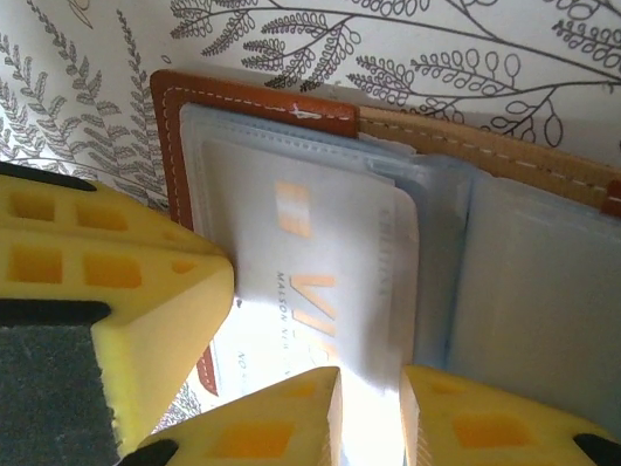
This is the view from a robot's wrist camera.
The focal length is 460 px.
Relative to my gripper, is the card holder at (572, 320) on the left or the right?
Right.
